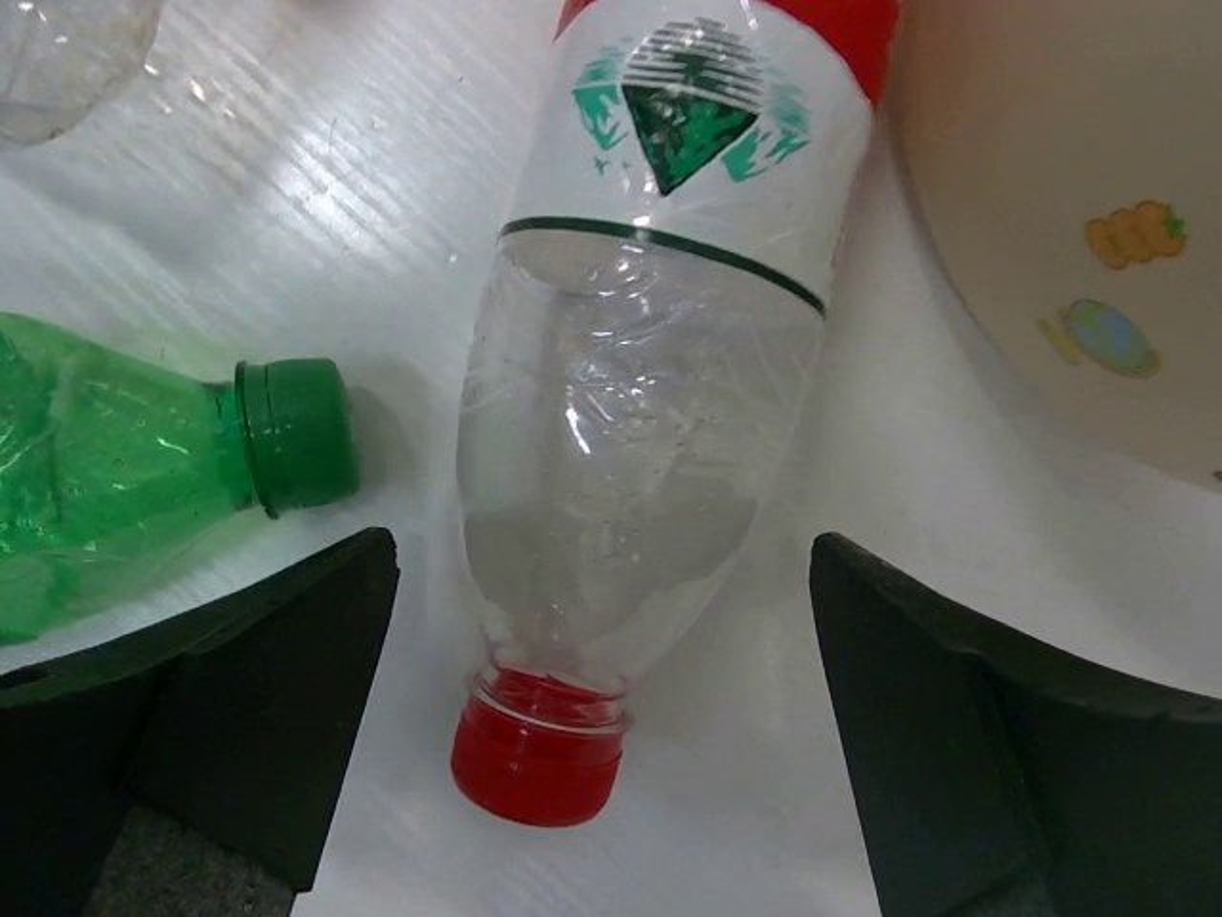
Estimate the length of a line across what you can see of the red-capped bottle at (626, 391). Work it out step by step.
True size ≈ 6.0 cm
Endpoints: (470, 352), (794, 433)
Apparent size = sqrt((794 - 470)^2 + (433 - 352)^2) = 334 px
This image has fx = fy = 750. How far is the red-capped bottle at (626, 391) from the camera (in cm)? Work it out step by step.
Distance = focal length * true size / apparent size = 750 * 6.0 / 334 = 13.5 cm
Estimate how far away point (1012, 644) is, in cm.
8.8
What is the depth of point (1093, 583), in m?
0.19
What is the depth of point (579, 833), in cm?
17.5
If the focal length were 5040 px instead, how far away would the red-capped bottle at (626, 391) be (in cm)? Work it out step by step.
Distance = focal length * true size / apparent size = 5040 * 6.0 / 334 = 90.5 cm
